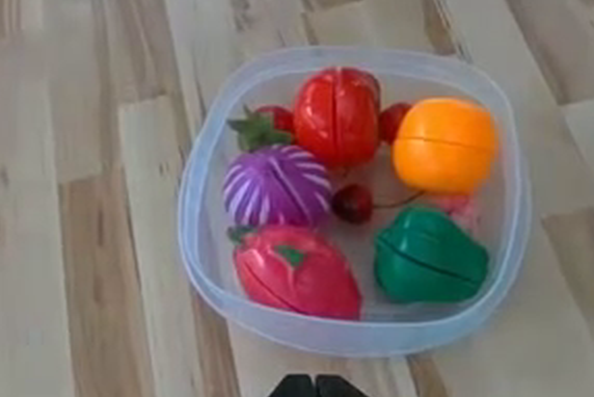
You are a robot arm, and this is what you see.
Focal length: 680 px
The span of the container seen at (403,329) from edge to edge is 20.0 cm.
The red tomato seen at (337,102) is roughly 4.3 cm across.
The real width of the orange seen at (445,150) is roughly 5.1 cm.
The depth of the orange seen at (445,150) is 33.7 cm.
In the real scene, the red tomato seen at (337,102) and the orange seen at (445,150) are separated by 6.2 cm, point to point.
